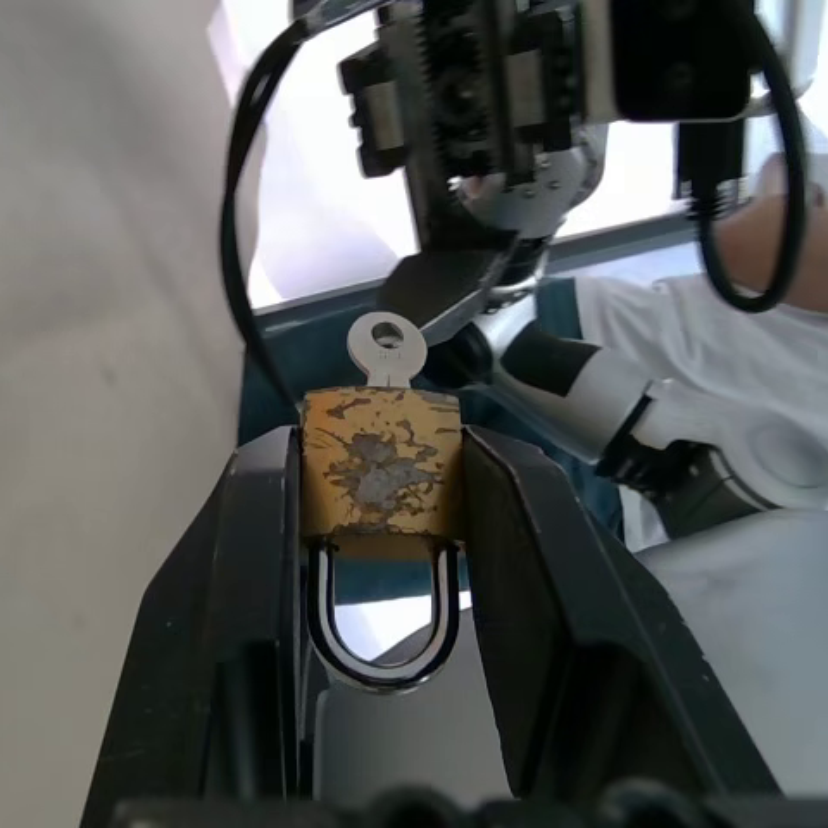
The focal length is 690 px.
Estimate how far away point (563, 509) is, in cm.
7.2
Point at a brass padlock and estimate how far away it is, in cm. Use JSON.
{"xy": [376, 471], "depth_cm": 9.1}
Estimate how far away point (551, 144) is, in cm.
18.1
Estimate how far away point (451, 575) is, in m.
0.093
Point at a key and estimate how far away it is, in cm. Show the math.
Location: (382, 351)
Edges: (347, 349), (426, 349)
Apparent span = 426 − 347 = 79 px
Actual span ≈ 1.3 cm
Depth = focal length × actual span ÷ apparent span = 690 × 1.3 ÷ 79 = 11.4 cm
